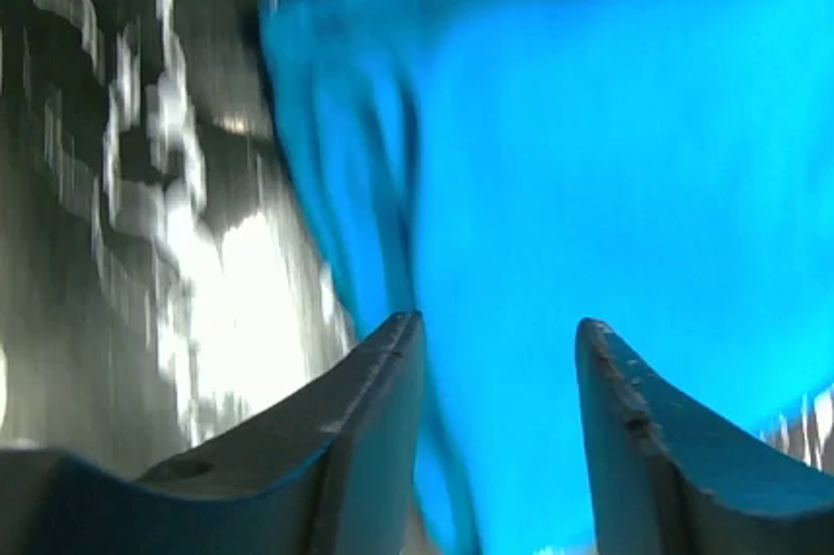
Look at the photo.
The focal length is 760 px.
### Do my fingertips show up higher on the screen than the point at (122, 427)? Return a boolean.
true

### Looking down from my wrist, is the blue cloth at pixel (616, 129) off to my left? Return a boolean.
false

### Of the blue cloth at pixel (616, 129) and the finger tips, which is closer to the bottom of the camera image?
the finger tips

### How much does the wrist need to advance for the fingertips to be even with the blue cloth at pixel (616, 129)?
about 94 millimeters

